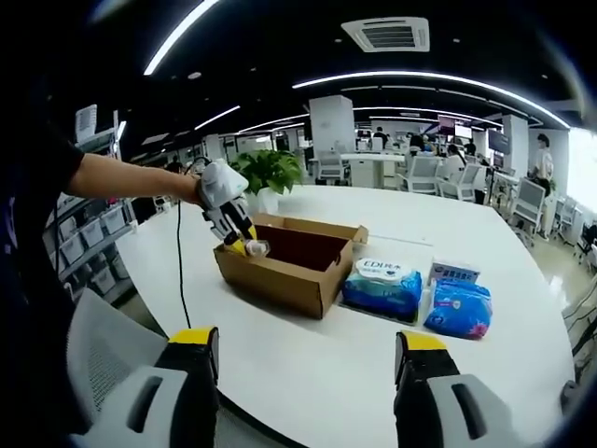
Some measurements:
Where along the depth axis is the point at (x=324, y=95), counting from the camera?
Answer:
460.0 cm
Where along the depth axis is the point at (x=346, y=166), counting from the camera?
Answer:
335.1 cm
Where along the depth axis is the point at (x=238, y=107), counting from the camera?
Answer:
427.0 cm
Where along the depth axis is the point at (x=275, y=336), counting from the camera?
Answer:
31.4 cm
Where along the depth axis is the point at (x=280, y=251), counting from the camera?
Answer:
52.8 cm
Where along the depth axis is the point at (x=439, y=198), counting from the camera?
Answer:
89.5 cm
